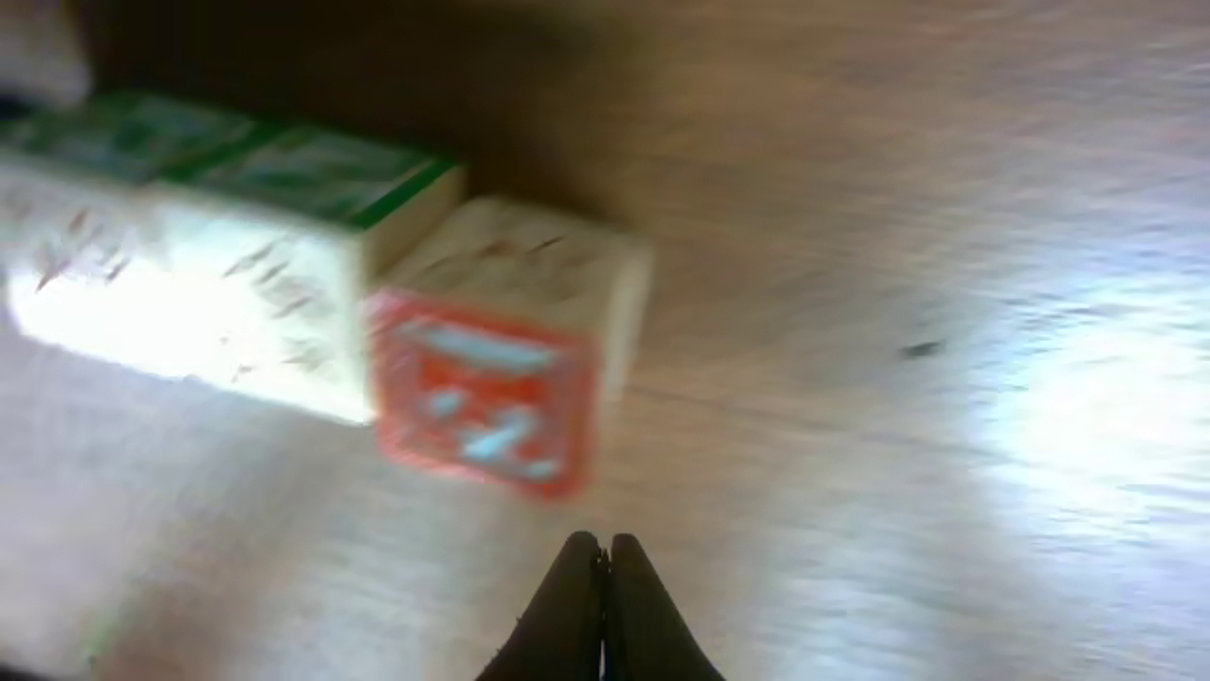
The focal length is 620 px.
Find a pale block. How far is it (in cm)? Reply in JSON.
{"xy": [505, 309], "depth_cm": 7.5}
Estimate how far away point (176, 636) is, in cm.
22.6
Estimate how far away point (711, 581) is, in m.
0.14
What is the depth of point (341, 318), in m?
0.08
